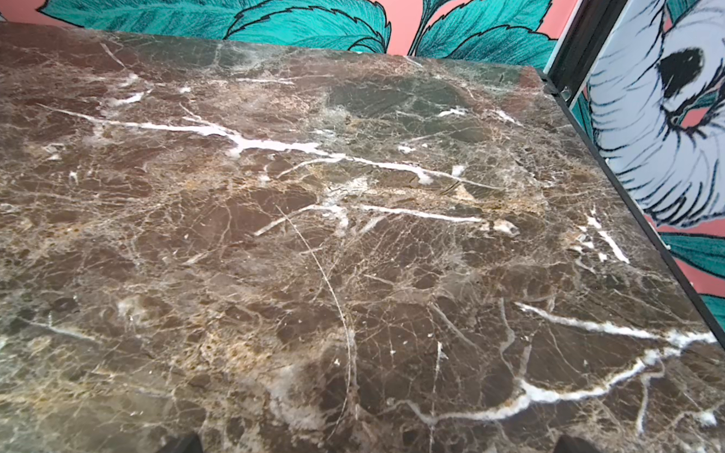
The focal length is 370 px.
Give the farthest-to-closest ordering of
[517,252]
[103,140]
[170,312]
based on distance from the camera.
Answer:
[103,140], [517,252], [170,312]

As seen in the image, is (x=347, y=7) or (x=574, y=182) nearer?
(x=574, y=182)

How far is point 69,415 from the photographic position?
0.490 ft

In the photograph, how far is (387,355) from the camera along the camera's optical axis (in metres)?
0.178

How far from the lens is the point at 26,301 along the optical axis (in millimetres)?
179

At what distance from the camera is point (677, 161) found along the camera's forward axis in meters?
0.312

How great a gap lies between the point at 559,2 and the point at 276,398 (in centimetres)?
45.2

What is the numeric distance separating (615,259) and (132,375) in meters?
0.278

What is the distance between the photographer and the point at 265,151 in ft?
0.872

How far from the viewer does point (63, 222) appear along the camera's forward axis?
21.0 centimetres

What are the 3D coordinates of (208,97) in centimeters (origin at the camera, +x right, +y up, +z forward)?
(-12.0, 9.3, 29.9)

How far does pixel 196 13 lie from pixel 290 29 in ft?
0.301

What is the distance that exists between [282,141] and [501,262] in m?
0.172

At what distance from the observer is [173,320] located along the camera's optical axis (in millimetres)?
179

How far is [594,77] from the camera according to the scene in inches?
16.32

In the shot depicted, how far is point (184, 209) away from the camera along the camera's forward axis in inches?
8.83

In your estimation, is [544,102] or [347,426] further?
[544,102]

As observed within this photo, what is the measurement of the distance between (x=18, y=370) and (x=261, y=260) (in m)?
0.110

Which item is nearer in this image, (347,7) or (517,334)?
(517,334)

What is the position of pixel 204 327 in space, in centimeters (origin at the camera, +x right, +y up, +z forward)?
(-7.6, -4.6, 17.9)

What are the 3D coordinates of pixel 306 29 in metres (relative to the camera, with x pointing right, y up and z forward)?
(-0.058, 0.192, 0.401)

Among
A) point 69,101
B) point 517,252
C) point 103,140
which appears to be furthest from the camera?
point 69,101

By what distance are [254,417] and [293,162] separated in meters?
0.159
